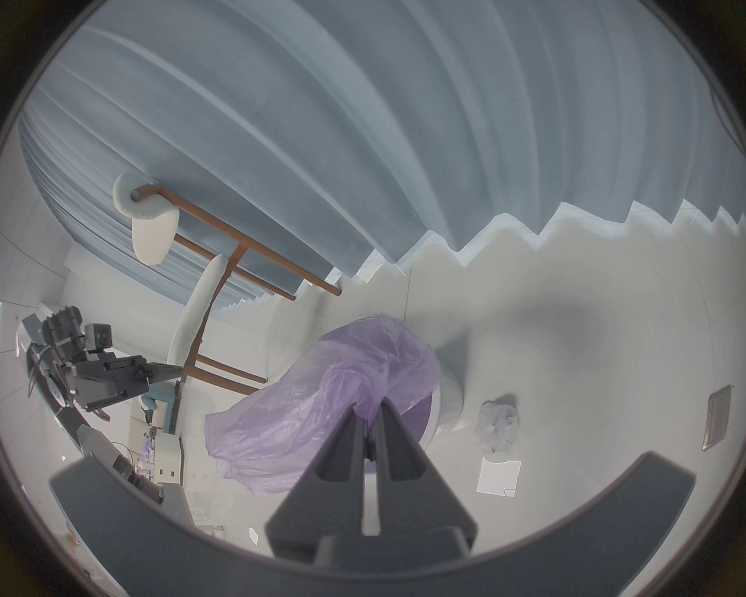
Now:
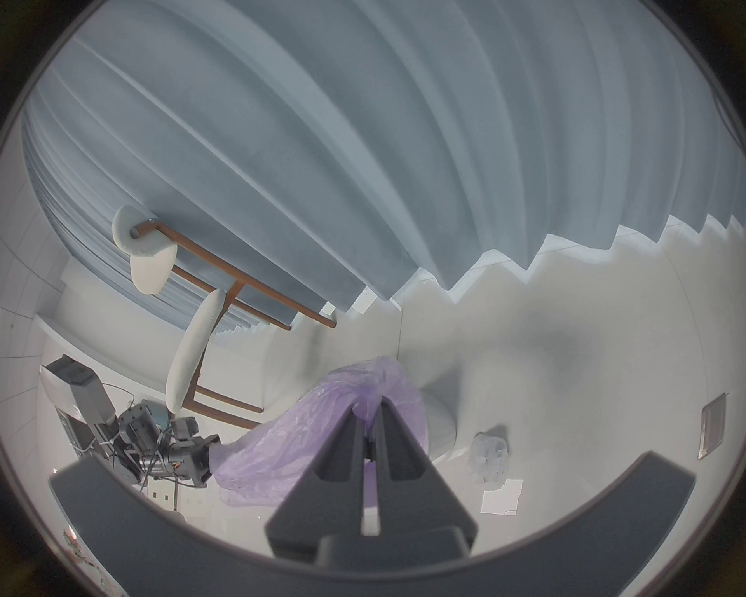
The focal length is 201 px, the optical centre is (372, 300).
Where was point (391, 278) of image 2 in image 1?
[399, 239]
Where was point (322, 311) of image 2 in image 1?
[327, 279]
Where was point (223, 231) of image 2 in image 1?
[227, 193]
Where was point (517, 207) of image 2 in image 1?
[532, 166]
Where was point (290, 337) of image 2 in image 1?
[294, 308]
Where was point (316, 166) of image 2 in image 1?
[323, 120]
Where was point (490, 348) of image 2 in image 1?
[500, 314]
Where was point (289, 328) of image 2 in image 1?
[294, 297]
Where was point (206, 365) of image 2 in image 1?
[211, 339]
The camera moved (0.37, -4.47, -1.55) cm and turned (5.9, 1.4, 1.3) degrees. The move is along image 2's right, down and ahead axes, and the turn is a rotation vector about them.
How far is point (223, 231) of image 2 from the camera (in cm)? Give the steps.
In image 1: (227, 193)
Lens distortion: too large to triangulate
Estimated depth ~ 48.8 cm
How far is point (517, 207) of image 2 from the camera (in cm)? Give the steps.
In image 1: (532, 166)
Lens distortion: too large to triangulate
Estimated depth ~ 30.1 cm
